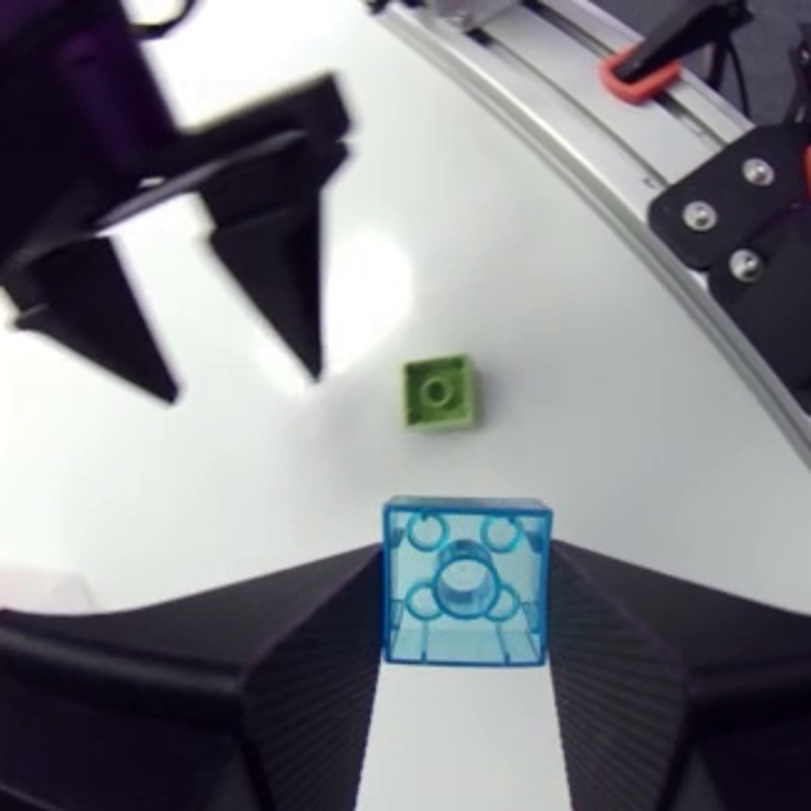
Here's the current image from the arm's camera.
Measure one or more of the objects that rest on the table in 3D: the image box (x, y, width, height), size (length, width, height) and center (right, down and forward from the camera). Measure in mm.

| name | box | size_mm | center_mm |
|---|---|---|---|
| green toy brick | [403, 356, 75, 74] | [34, 33, 24] | [18, -5, 268] |

